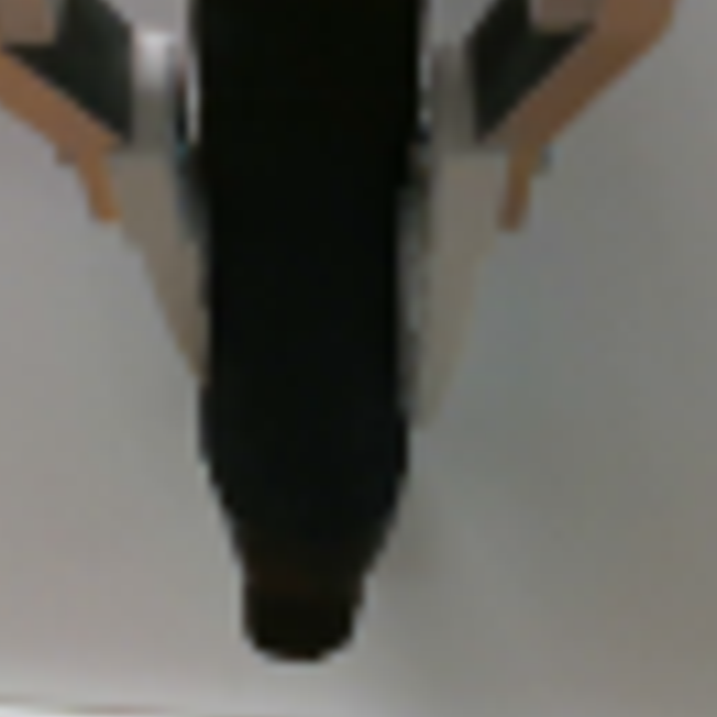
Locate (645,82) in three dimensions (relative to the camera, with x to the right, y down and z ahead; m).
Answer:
(0.096, -0.093, 0.391)

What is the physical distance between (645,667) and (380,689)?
111 mm

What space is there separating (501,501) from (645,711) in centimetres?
11.8

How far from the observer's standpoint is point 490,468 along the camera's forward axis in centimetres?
45.1

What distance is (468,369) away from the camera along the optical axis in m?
0.436

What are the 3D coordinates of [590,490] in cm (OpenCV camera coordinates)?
(9.0, 5.2, 45.3)

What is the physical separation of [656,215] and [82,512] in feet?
0.820

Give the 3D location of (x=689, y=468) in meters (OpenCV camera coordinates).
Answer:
(0.127, 0.042, 0.446)

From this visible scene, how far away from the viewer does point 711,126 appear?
1.300 ft

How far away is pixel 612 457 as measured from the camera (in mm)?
446

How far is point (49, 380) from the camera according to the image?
445 mm

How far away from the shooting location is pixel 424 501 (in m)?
0.458

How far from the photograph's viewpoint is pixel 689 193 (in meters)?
0.405

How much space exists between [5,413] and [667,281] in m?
0.255

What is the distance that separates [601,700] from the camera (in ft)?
1.612

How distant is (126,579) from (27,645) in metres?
0.057

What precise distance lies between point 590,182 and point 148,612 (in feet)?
0.822

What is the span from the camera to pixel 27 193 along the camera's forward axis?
41.6cm
